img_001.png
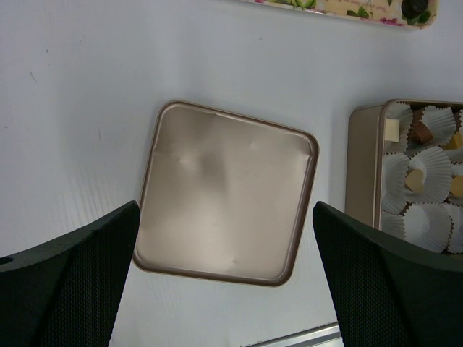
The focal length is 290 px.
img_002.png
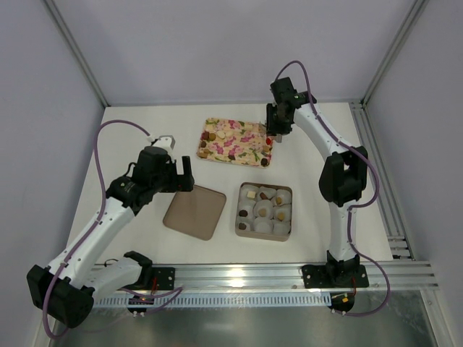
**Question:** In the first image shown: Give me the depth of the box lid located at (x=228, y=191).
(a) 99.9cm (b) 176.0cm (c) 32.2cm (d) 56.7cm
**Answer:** c

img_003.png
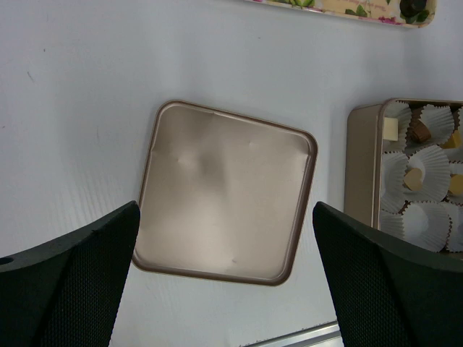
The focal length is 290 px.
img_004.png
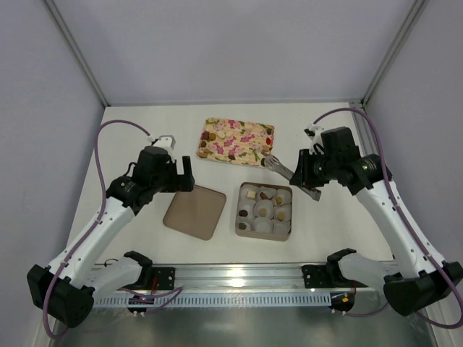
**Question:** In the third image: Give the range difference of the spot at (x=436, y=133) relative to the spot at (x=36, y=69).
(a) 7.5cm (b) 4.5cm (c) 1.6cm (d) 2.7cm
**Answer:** a

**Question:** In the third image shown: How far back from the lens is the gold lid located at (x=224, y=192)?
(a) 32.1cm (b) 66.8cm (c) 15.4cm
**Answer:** a

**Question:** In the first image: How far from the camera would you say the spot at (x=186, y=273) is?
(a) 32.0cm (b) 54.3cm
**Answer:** a

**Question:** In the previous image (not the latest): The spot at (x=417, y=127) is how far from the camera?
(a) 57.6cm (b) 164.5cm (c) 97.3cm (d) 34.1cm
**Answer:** d

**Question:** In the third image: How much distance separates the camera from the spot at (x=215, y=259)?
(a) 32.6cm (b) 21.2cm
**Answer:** a

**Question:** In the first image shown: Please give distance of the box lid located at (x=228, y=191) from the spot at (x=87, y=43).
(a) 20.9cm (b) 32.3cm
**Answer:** a

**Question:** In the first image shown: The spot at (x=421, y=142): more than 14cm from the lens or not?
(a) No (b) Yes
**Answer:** b

